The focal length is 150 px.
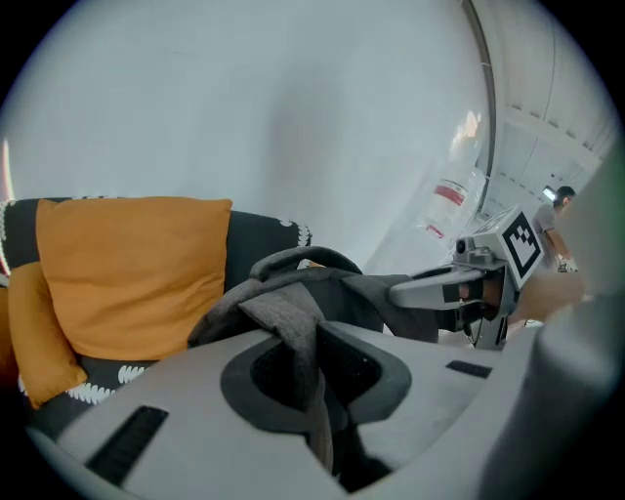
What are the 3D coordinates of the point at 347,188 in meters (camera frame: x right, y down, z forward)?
(0.136, -0.240, 0.553)

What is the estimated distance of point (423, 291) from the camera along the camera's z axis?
0.401 ft

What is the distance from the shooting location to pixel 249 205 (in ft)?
1.38

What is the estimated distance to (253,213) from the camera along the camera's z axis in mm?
442

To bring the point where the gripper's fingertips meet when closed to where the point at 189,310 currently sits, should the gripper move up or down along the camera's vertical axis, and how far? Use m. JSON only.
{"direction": "down", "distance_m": 0.086}

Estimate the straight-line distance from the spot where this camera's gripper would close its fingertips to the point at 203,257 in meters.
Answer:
0.30

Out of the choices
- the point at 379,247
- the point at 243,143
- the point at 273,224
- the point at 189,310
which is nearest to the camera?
the point at 189,310

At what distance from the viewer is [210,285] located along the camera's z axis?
0.31 m

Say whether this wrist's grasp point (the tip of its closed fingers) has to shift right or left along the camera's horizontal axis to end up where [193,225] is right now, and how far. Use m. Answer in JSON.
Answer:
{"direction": "left", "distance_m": 0.255}

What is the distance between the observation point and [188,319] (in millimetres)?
263

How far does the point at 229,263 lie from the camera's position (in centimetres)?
39.2

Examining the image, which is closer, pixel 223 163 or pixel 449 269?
pixel 449 269

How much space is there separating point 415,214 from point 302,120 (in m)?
0.85

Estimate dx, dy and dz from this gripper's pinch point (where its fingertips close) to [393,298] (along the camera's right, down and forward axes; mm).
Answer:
(79, 0, 34)

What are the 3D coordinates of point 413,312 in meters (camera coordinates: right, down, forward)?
(0.123, 0.077, 0.152)

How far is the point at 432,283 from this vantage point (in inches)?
4.63

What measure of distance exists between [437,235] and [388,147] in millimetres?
556

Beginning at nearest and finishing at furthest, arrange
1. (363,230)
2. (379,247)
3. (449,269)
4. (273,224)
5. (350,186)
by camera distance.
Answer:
1. (449,269)
2. (273,224)
3. (350,186)
4. (363,230)
5. (379,247)

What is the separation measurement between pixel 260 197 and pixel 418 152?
2.682ft

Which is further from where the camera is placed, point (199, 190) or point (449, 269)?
point (199, 190)

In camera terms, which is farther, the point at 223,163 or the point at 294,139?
the point at 294,139

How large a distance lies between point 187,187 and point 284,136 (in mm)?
293

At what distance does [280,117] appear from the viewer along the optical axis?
30.4 centimetres

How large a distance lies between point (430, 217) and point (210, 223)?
1025 millimetres

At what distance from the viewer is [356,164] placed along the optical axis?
502 millimetres

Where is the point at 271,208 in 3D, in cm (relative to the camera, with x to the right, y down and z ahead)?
(-13.4, -13.4, 46.3)

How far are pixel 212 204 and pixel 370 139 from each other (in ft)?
1.85
